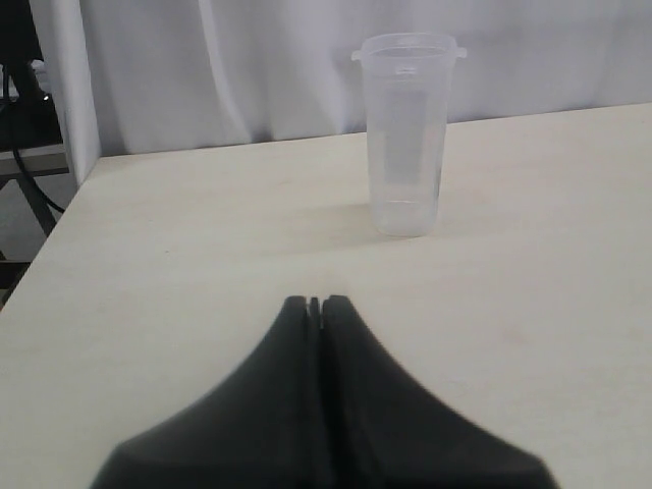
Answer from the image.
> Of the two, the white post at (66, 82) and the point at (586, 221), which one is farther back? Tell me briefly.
Looks like the white post at (66, 82).
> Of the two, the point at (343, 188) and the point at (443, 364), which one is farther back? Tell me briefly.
Looks like the point at (343, 188).
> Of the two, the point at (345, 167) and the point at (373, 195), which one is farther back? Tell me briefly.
Looks like the point at (345, 167).
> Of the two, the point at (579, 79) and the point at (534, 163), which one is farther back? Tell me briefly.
Looks like the point at (579, 79).
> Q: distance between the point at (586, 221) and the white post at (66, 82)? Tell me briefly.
About 57.4 cm, straight-line.
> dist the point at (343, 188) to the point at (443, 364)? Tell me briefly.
Around 25.7 cm, point to point.
